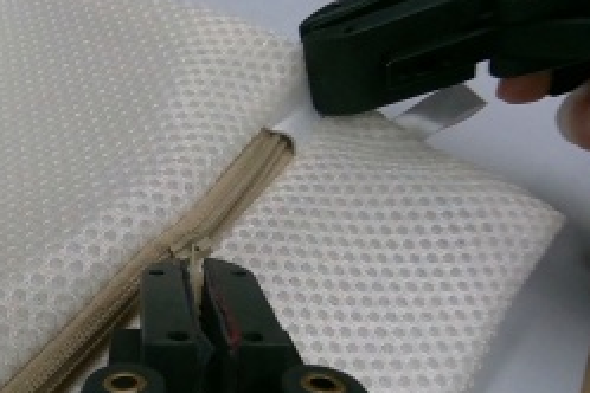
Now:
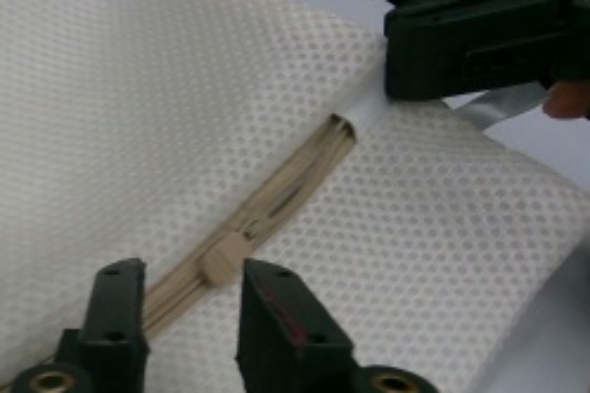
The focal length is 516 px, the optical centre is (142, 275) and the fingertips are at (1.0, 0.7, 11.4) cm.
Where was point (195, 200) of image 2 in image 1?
[127, 214]
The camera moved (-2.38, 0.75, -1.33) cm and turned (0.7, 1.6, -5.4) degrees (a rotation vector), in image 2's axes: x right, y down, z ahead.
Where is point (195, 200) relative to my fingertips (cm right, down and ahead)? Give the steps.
Same point in image 1: (127, 214)
Lens distortion: small
Without the rotation = (127, 214) rotated by (-0.7, -1.6, 5.4) degrees = (118, 218)
Disparity in x = 118 − 195 = -77 px
Pixels from centre = 118 − 142 = -24 px
Depth = (focal length × move right − pixels from centre × move ahead) / disparity = (516 × (-2.38) − (-24) × (-1.33)) / (-77) = (-1228.08 − 31.92) / (-77) = -1260 / (-77) = 16.4 cm
Right of the camera = (x − centre x) × depth / focal length = (195 − 142) × 16.4 / 516 = 1.7 cm
Down from the camera = (y − centre y) × depth / focal length = (200 − 275) × 16.4 / 516 = -2.4 cm
Offset = (right, down, depth) − fingertips = (1.7, -2.4, 16.4) − (1.0, 0.7, 11.4) = (0.7, -3.1, 5.0) cm
Between the fingers? no
